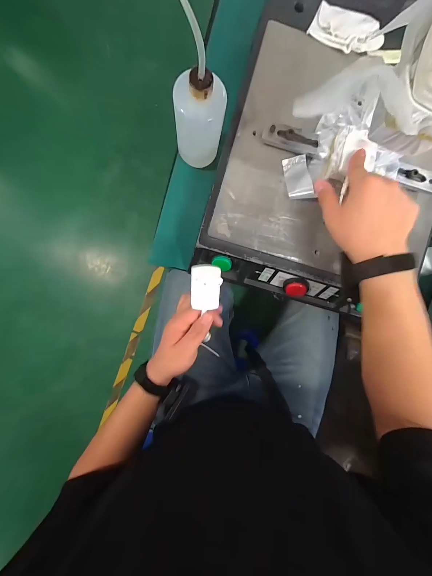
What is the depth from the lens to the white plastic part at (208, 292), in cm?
33.0
